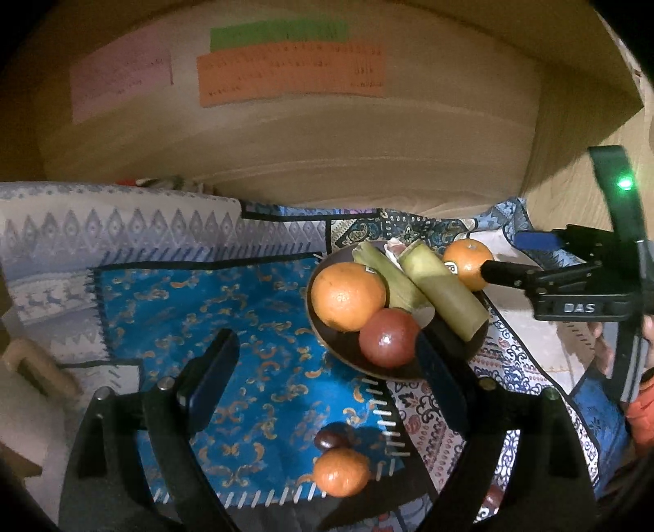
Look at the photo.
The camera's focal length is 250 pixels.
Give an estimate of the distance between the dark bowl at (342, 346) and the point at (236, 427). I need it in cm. 11.4
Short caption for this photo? Bowl of produce on patchwork cloth
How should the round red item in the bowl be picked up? Grip it gently around its sides and lift it straight up to avoid bruising it or rolling it out.
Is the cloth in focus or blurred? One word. Focused
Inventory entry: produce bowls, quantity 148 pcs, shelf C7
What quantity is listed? 148 pcs
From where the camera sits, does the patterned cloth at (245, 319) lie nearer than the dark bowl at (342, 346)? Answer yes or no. No.
